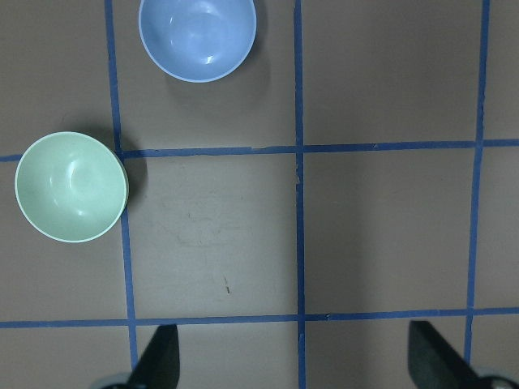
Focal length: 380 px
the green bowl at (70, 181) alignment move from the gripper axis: 27 centimeters left, 4 centimeters up
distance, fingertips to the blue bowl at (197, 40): 42 centimeters
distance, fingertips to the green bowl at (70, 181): 44 centimeters
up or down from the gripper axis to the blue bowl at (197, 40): up
